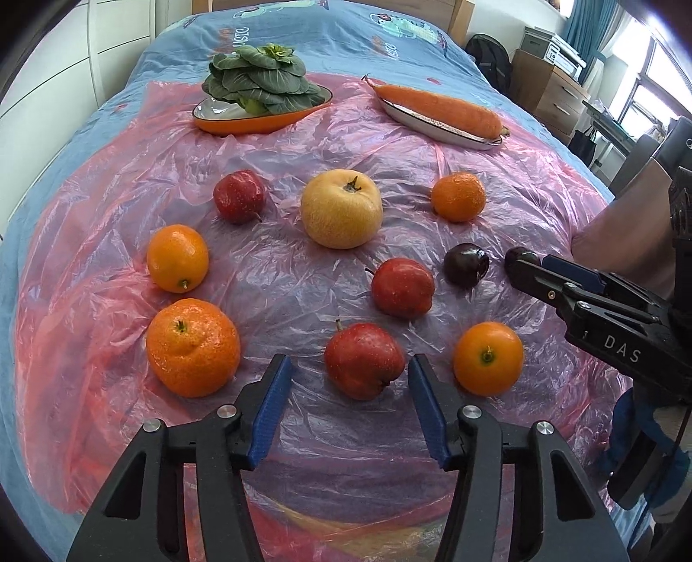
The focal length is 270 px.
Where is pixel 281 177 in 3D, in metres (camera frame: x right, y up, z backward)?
(-0.048, 0.084, -0.178)

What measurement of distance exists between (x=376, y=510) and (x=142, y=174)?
0.933 feet

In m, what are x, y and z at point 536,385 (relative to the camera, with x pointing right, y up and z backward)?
(0.119, -0.059, -0.128)

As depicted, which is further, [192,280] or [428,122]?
[428,122]

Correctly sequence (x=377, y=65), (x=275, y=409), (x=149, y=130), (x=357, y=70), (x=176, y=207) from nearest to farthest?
(x=275, y=409), (x=176, y=207), (x=149, y=130), (x=357, y=70), (x=377, y=65)

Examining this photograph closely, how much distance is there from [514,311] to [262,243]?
6.61 inches

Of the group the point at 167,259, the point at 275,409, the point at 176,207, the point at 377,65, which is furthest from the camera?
the point at 377,65

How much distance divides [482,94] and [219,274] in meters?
0.918

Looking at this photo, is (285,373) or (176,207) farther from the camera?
(176,207)

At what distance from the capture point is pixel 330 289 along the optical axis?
14.3 centimetres

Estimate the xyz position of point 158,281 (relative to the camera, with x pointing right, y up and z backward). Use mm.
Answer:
(-101, 6, -117)

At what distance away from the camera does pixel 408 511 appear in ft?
0.288

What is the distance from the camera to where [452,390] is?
8.7 centimetres

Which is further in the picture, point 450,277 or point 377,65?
point 377,65

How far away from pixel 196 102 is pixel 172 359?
0.360m

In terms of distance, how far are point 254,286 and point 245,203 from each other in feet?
0.183

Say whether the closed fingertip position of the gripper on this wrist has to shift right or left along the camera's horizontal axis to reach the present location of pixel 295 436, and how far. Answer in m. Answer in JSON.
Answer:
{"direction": "left", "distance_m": 0.022}

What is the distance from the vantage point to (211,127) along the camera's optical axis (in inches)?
8.17

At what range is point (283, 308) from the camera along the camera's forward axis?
13.3 centimetres

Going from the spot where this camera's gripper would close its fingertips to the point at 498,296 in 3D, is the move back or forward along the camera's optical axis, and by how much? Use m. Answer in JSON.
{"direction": "forward", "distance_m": 0.024}

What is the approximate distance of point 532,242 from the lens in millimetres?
188

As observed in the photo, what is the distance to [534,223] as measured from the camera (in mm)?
195

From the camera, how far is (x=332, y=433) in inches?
4.09

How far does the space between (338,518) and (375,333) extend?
0.283 feet

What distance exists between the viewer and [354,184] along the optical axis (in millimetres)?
150

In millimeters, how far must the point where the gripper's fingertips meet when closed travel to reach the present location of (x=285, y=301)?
44

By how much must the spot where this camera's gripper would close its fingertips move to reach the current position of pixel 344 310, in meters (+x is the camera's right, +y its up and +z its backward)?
(-0.002, 0.025, -0.006)
